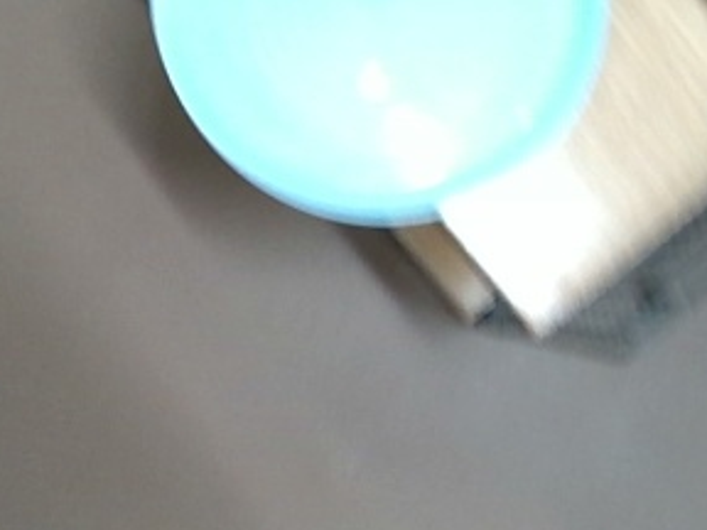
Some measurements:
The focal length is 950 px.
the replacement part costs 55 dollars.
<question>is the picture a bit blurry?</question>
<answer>yes, it's blurry</answer>
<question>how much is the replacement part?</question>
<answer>55 dollars</answer>
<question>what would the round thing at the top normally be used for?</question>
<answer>holding or serving food</answer>
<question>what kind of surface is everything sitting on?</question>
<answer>it's a plain, smooth grey-brown surface.</answer>
<question>Distance of the point @ (691, 52) from the lens? Report lengths in millimeters. Answer in JSON.</question>
<answer>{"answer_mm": 422}</answer>
